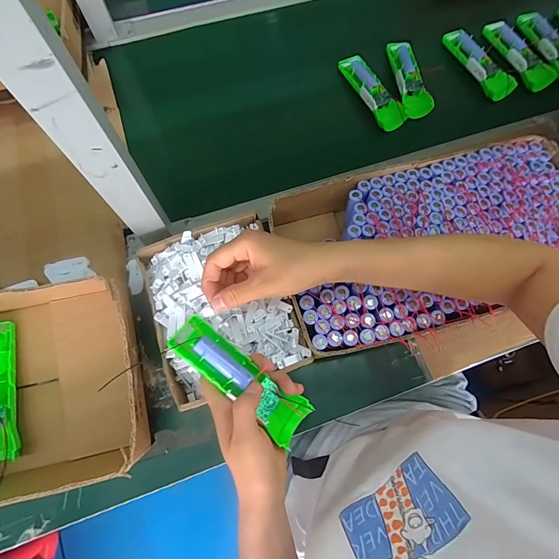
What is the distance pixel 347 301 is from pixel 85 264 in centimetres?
36.8

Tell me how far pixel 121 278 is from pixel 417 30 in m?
0.670

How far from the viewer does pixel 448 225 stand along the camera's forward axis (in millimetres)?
444

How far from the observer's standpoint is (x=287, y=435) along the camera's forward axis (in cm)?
36.0

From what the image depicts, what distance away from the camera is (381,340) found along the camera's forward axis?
1.312 ft

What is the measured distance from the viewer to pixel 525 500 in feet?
0.691

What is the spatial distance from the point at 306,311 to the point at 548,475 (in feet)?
0.832

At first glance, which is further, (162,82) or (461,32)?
(162,82)

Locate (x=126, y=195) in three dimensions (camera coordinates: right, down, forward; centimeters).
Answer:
(-16.2, -8.9, 36.0)

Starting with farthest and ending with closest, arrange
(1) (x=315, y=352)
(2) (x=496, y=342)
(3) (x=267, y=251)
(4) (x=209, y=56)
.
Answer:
(4) (x=209, y=56), (2) (x=496, y=342), (1) (x=315, y=352), (3) (x=267, y=251)

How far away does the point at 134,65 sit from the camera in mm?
688

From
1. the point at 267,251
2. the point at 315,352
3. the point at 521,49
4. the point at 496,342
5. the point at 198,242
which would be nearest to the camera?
the point at 267,251

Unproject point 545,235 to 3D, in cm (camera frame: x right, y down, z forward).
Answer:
(34.8, -5.8, 44.3)

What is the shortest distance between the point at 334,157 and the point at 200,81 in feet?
1.083

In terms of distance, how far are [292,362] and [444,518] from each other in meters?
0.204

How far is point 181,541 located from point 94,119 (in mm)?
1220

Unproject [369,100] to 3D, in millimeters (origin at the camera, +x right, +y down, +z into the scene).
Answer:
(148, -295, 560)

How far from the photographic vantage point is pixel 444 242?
1.091 feet

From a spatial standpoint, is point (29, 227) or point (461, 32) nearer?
point (29, 227)

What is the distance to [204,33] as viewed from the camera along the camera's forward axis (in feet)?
2.160

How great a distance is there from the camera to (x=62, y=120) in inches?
10.24

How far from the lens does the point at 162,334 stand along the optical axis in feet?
1.345

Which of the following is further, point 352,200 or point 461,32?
point 461,32
